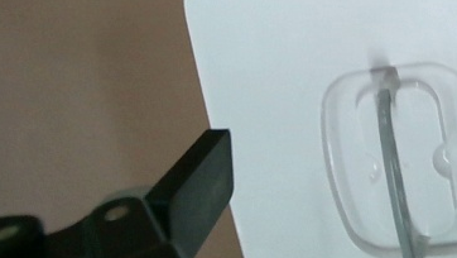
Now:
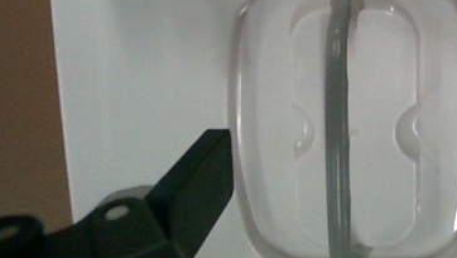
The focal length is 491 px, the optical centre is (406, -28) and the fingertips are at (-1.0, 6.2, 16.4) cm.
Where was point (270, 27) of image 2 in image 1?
[343, 106]
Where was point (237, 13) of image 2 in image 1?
[321, 100]
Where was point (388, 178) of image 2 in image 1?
[433, 191]
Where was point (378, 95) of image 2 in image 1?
[417, 140]
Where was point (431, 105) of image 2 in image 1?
[453, 142]
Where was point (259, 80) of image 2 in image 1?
[341, 140]
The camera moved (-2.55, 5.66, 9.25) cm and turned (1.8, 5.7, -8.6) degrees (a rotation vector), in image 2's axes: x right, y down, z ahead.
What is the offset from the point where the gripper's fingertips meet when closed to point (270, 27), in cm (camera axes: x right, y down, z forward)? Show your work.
Match in image 1: (343, 106)
Lens distortion: small
With the camera's turn undone = (343, 106) rotated by (-1.8, -5.7, 8.6) degrees = (271, 111)
Parallax in y = 111 - 27 = 84 px
Pixels from centre = 111 - (-28) = 139 px
Depth = (focal length * move down - pixels from centre * move ahead) / parallax = (491 * 5.66 - 139 * 9.25) / 84 = (2779.06 - 1285.75) / 84 = 1493.31 / 84 = 17.8 cm
Right of the camera = (x - centre x) * depth / focal length = (270 - 406) * 17.8 / 491 = -4.9 cm
Down from the camera = (y - centre y) * depth / focal length = (27 - (-28)) * 17.8 / 491 = 2.0 cm
Offset = (right, down, depth) - fingertips = (-4.9, 2.0, 17.8) - (-1.0, 6.2, 16.4) = (-3.9, -4.2, 1.4) cm
If I closed now, would that point be between the fingertips? no
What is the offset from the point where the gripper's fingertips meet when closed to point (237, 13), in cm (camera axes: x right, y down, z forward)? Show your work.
Match in image 1: (321, 100)
Lens distortion: small
With the camera's turn undone = (321, 100) rotated by (-1.8, -5.7, 8.6) degrees = (249, 102)
Parallax in y = 102 - 13 = 89 px
Pixels from centre = 102 - (-28) = 130 px
Depth = (focal length * move down - pixels from centre * move ahead) / parallax = (491 * 5.66 - 130 * 9.25) / 89 = (2779.06 - 1202.5) / 89 = 1576.56 / 89 = 17.7 cm
Right of the camera = (x - centre x) * depth / focal length = (237 - 406) * 17.7 / 491 = -6.1 cm
Down from the camera = (y - centre y) * depth / focal length = (13 - (-28)) * 17.7 / 491 = 1.5 cm
Offset = (right, down, depth) - fingertips = (-6.1, 1.5, 17.7) - (-1.0, 6.2, 16.4) = (-5.1, -4.7, 1.3) cm
If I closed now, would that point be between the fingertips? no
